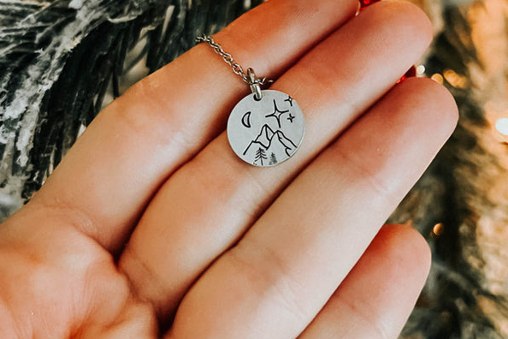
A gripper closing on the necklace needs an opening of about 16 millimetres.
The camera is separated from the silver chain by 207 millimetres.
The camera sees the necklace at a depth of 198 millimetres.
